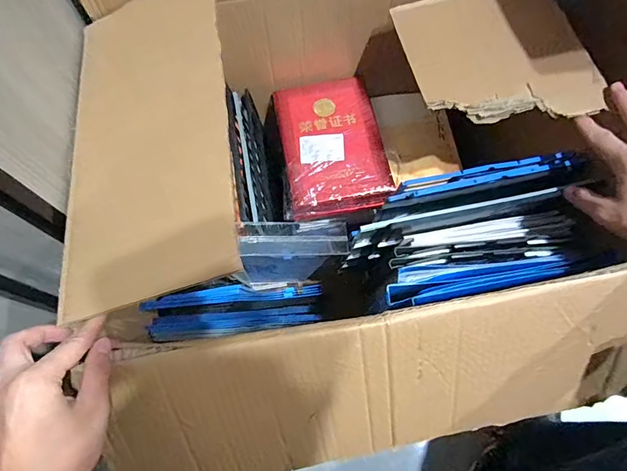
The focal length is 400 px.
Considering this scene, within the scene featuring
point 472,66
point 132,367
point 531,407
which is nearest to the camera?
point 132,367

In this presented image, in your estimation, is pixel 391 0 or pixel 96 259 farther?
pixel 391 0

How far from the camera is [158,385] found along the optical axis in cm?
36.9

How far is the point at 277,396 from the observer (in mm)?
392

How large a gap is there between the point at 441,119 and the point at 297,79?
0.266m

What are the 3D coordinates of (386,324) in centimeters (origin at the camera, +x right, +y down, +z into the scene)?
(6.6, 8.0, 36.5)

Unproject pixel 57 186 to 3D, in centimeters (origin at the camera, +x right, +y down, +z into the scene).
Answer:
(-27.0, -5.2, 41.5)

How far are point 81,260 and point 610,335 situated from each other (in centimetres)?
54.0

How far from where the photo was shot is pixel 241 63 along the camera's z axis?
2.048 feet

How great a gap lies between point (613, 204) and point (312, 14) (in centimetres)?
45.0

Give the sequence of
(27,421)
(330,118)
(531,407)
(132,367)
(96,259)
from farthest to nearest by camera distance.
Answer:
(330,118)
(531,407)
(96,259)
(132,367)
(27,421)

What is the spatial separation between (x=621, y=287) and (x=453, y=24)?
0.390 m

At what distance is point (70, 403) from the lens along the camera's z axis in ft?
0.991

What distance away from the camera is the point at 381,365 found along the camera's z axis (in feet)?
1.274

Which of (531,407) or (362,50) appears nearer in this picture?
(531,407)

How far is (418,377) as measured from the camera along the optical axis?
0.401m

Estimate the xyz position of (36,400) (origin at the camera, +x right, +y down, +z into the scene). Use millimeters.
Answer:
(-200, 119, 289)

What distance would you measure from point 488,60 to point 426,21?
10.6 centimetres

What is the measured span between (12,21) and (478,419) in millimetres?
647

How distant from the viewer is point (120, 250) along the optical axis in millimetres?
420

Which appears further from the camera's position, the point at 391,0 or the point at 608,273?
the point at 391,0

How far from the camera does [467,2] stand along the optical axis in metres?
0.527

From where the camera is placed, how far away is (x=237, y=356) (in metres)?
0.364
